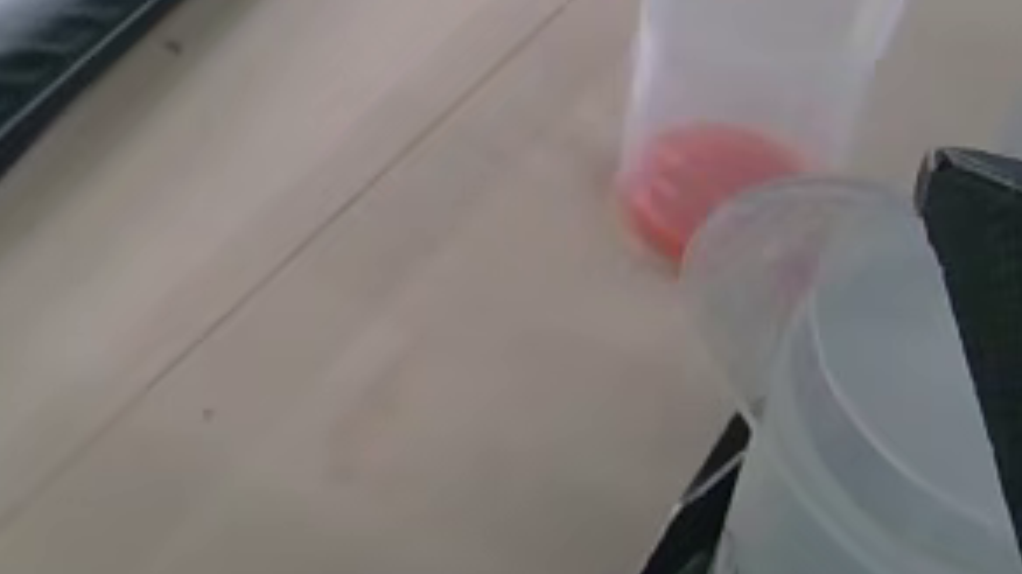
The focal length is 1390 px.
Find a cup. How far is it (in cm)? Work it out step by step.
Position in the image: (771, 71)
Opposite edges: (634, 80), (864, 101)
Size in the image = √((864 − 634)² + (101 − 80)²) = 231 px
True size ≈ 6.4 cm
Depth = focal length × true size / size in the image = 1390 × 6.4 / 231 = 38.5 cm
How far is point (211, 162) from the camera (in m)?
0.453
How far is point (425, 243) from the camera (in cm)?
42.2
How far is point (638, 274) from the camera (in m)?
0.409
